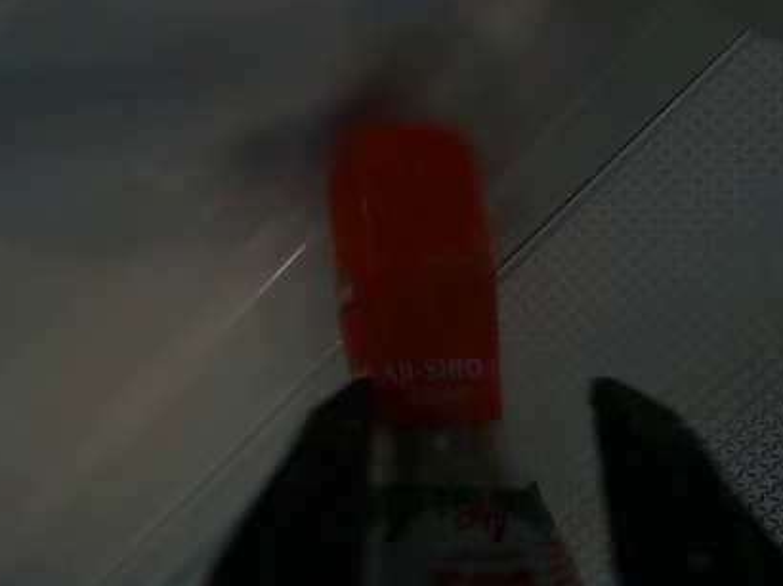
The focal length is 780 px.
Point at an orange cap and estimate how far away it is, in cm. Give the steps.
Position in the image: (413, 243)
Endpoints: (336, 280), (492, 268)
Span in the image = √((492 - 336)² + (280 - 268)²) = 156 px
Real span ≈ 2.4 cm
Depth = focal length × real span / span in the image = 780 × 2.4 / 156 = 12.0 cm
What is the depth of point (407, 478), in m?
0.11
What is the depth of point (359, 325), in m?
0.12
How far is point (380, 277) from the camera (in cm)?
11.7
